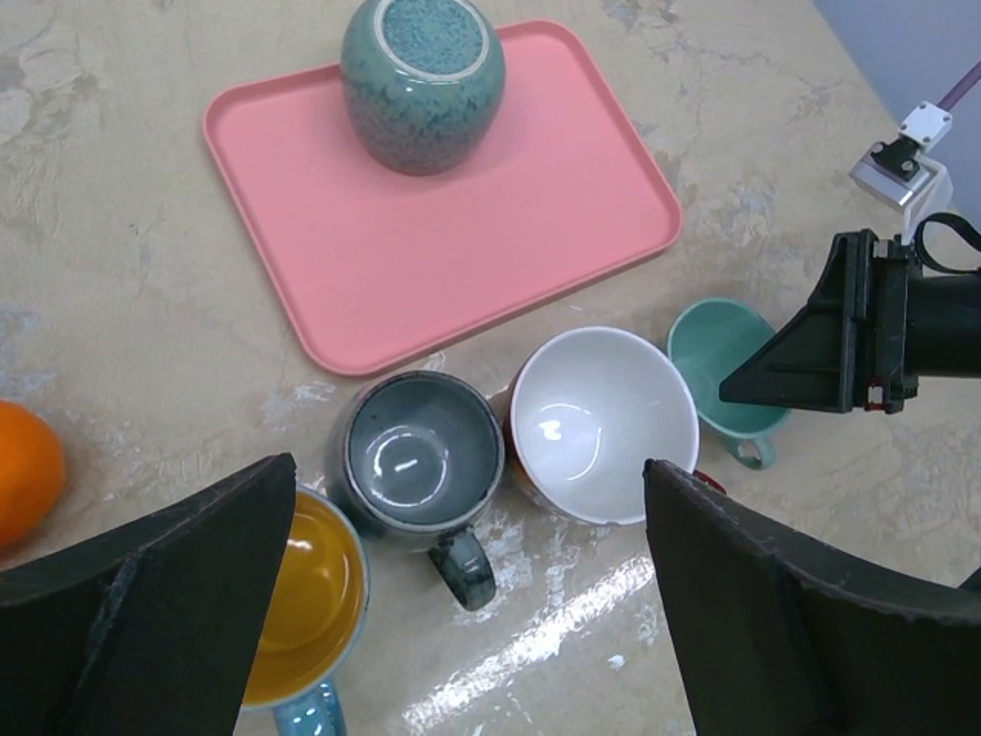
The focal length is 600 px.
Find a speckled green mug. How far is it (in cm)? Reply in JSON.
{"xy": [420, 60], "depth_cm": 35.6}
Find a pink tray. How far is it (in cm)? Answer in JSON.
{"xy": [390, 264], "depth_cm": 40.5}
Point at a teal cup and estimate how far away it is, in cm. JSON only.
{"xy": [716, 333], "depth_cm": 41.8}
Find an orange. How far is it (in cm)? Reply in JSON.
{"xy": [32, 456], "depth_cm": 27.9}
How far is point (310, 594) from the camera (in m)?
0.248
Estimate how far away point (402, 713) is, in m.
0.334
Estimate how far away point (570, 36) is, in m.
0.493
